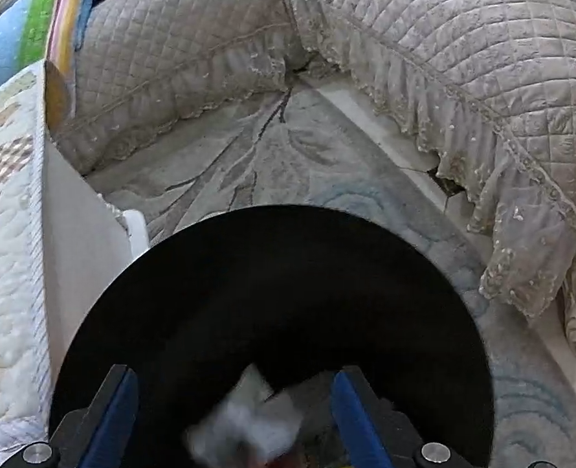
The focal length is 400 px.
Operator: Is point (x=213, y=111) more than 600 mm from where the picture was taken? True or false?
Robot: True
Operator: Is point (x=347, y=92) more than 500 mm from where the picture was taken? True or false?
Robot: True
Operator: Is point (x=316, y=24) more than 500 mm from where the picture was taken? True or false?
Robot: True
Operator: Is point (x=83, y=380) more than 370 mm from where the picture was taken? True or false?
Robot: False
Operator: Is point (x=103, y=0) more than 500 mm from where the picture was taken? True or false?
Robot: True
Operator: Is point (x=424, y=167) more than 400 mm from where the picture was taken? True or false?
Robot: True
